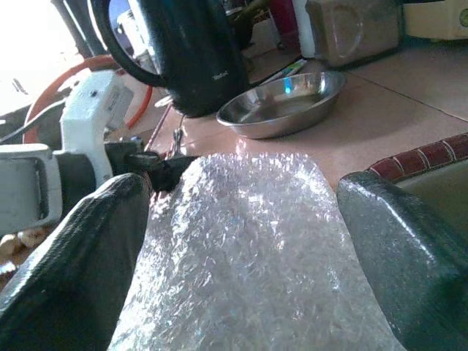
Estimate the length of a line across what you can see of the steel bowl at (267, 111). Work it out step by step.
True span: about 13.7 cm
Endpoints: (223, 124), (340, 90)
Apparent span = sqrt((340 - 223)^2 + (124 - 90)^2) = 122 px
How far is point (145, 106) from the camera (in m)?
0.670
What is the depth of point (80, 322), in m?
0.057
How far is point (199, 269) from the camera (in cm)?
12.0
